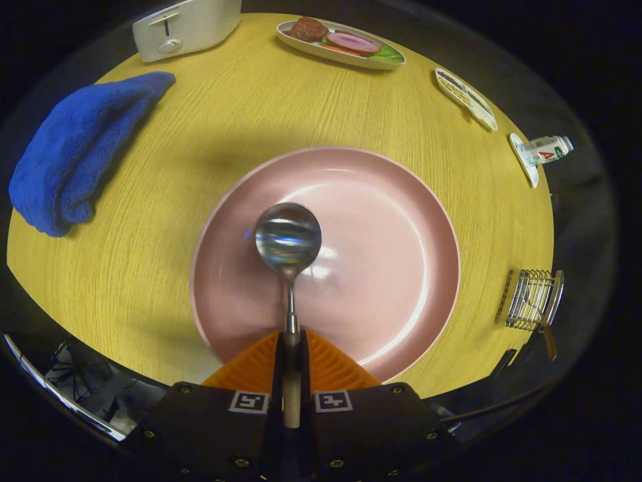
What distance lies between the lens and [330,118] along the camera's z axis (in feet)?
0.578

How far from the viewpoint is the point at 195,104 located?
0.472 ft

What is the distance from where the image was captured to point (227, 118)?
0.497ft

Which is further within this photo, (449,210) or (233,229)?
(449,210)

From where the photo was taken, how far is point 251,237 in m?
0.143

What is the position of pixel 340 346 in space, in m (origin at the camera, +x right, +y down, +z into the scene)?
(0.018, 0.097, 0.158)

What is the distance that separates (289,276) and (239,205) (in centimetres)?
6.1

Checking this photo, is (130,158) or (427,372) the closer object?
(130,158)

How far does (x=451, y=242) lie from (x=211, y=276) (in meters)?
0.186

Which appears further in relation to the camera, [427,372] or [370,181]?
[427,372]

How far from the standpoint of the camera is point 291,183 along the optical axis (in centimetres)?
14.9

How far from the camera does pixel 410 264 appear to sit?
17.7cm

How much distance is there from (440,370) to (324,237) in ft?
0.796

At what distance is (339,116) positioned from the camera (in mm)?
179

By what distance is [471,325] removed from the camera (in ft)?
0.696

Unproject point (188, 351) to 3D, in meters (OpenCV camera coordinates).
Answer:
(-0.104, 0.103, 0.131)

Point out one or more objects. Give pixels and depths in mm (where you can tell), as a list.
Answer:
- white toaster [183, 27]
- wire cutlery holder [531, 299]
- small bottle [546, 150]
- pink plate [397, 268]: 175 mm
- crumpled blue towel [76, 154]
- small flat tray [466, 98]

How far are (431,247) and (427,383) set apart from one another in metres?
0.200
